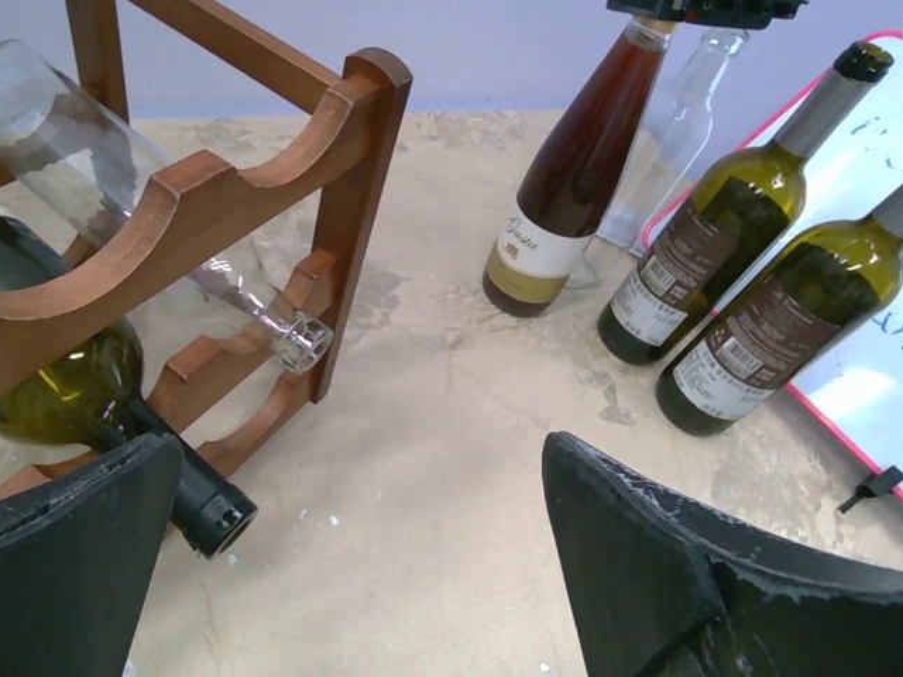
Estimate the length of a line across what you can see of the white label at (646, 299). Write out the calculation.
Real size ≈ 5.9 cm
Opposite edges: (626, 278), (674, 327)
Apparent size = √((674 - 626)² + (327 - 278)²) = 69 px
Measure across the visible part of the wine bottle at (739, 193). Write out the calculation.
Real size ≈ 7.1 cm
Opposite edges: (711, 166), (782, 233)
Apparent size = √((782 - 711)² + (233 - 166)²) = 98 px
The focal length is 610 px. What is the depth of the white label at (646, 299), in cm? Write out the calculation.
Distance from the camera = focal length × real size / apparent size = 610 × 5.9 / 69 = 52.2 cm
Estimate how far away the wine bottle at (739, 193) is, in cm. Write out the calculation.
Distance from the camera = focal length × real size / apparent size = 610 × 7.1 / 98 = 44.2 cm
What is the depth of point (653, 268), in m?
0.505
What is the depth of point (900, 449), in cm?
51.0
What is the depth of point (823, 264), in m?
0.402
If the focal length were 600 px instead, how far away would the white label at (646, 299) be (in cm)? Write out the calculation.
Distance from the camera = focal length × real size / apparent size = 600 × 5.9 / 69 = 51.3 cm
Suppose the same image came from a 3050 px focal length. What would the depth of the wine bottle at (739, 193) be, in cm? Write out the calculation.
Distance from the camera = focal length × real size / apparent size = 3050 × 7.1 / 98 = 221.0 cm
